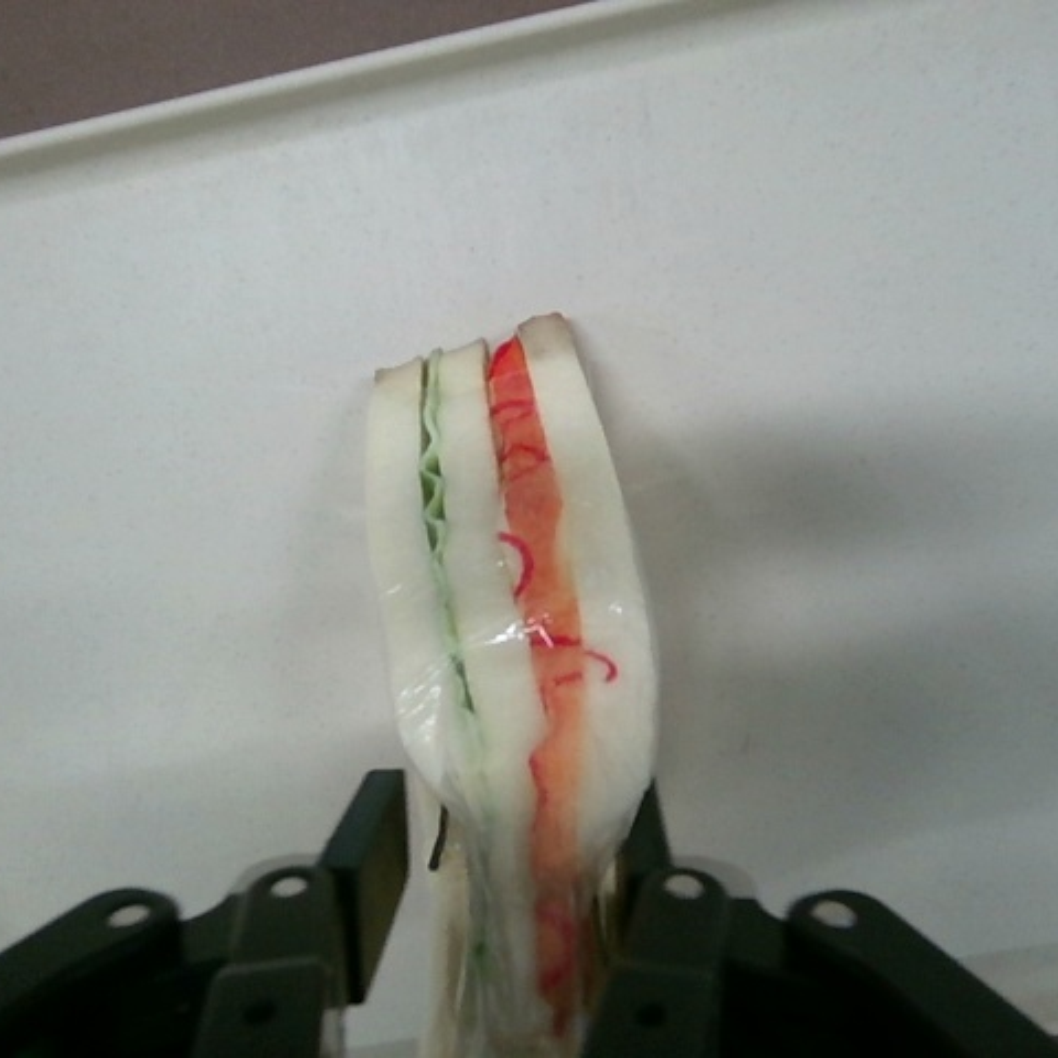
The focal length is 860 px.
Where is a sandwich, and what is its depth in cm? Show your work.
Pixel: (514, 642)
Edge pixels: (394, 703), (655, 676)
Size in pixels = √((655 − 394)² + (703 − 676)²) = 262 px
Actual size ≈ 4.3 cm
Depth = focal length × actual size ÷ size in pixels = 860 × 4.3 ÷ 262 = 14.1 cm
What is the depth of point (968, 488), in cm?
20.4
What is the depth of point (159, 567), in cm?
21.3
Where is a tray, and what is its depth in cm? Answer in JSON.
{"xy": [966, 439], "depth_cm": 20.2}
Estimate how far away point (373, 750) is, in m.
0.223
